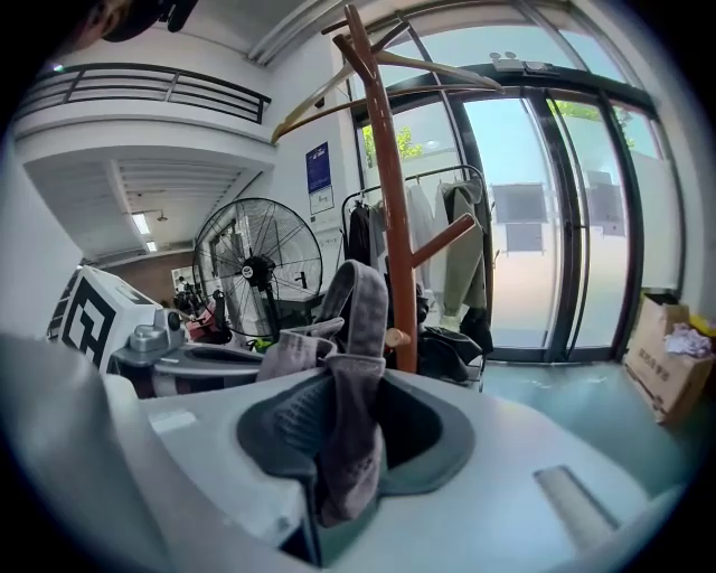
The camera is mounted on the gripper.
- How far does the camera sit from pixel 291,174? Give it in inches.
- 59.4in
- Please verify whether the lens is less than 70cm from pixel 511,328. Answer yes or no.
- no
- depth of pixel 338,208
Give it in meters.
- 1.317m
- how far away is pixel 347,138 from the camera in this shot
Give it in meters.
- 1.225m
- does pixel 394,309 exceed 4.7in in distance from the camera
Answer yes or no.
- yes
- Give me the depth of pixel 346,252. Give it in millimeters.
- 1330mm
